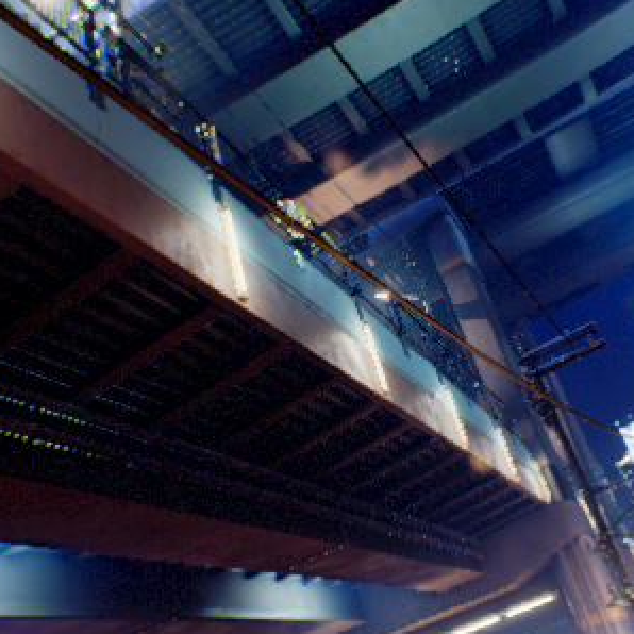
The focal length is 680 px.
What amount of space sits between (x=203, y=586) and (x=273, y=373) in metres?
10.6

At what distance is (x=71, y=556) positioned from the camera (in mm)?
17314

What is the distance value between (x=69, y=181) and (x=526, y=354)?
970 centimetres

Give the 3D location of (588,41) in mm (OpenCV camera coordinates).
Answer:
(10376, -10454, 24829)

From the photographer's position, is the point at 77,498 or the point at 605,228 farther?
the point at 605,228

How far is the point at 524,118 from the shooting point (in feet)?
96.4

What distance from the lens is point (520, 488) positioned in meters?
22.9

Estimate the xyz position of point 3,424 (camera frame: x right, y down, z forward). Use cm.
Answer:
(-414, 148, 996)

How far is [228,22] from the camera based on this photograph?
2382 centimetres

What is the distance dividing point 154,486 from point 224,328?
125 inches

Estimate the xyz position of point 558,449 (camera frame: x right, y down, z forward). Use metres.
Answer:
(15.08, 8.27, 40.20)

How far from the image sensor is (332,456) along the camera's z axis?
54.4 ft

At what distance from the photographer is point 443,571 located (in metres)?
23.9

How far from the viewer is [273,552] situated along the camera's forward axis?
16.5 m

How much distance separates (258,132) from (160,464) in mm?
16292

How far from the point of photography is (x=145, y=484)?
12.3 meters

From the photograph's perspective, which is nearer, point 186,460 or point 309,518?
point 186,460

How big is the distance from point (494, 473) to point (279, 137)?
15480mm

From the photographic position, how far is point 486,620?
27.2 m

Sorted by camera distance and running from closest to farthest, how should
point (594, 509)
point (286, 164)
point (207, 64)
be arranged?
point (594, 509)
point (207, 64)
point (286, 164)

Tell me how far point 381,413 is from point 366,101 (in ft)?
52.6

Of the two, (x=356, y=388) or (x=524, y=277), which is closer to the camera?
(x=356, y=388)

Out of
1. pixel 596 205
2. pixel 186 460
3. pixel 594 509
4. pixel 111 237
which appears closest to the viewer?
pixel 111 237
